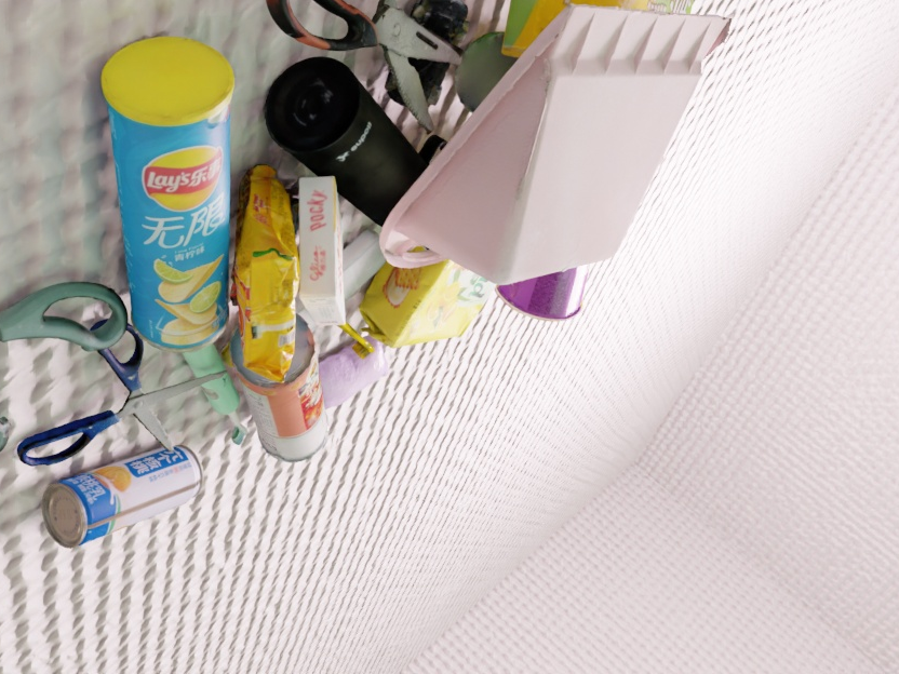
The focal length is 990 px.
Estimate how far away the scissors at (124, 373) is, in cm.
74.7
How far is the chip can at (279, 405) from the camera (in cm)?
87.1
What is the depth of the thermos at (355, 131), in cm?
75.6
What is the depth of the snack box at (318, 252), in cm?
74.2
